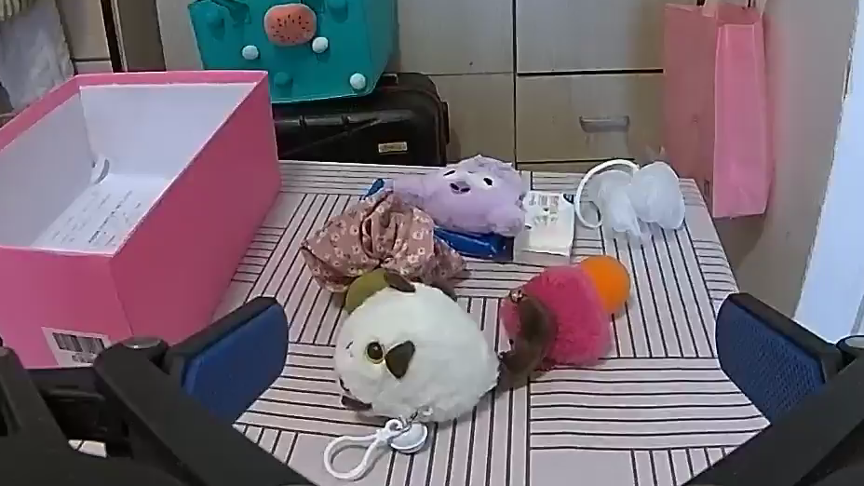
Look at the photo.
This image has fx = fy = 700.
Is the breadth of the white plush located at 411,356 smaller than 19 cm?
yep
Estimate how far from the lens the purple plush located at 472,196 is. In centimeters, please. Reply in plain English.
It's 49.8 cm away.
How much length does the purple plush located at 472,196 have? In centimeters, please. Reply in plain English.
Approximately 9.5 cm.
